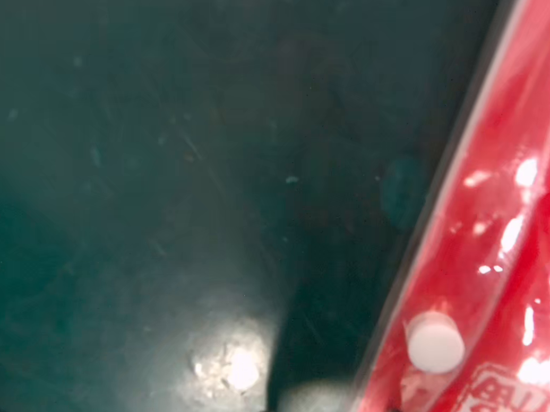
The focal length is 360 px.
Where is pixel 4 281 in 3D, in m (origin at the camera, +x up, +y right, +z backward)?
(-0.019, -0.069, -0.099)

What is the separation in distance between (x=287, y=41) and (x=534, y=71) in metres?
0.048

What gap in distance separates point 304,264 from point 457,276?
0.116ft

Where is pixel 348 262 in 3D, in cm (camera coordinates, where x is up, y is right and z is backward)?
(-1.3, 1.8, -8.4)

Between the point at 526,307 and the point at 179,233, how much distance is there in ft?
0.271

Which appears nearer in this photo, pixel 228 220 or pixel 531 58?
pixel 531 58

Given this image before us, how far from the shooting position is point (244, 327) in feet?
0.302

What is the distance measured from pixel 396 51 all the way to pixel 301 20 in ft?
0.066

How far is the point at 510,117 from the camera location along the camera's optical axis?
0.068 metres

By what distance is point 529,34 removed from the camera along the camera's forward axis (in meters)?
0.064

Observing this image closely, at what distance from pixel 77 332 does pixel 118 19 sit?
73 millimetres

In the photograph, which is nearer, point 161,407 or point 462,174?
point 462,174

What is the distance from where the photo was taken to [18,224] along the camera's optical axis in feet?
0.310

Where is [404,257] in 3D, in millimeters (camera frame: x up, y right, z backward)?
(-12, 31, -82)

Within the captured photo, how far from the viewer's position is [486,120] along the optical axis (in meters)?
0.069

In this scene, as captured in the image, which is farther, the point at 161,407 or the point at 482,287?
the point at 161,407

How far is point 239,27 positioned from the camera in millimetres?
77

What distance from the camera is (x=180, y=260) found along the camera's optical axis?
0.090 meters

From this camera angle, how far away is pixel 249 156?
8.2cm

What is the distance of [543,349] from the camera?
0.076 m
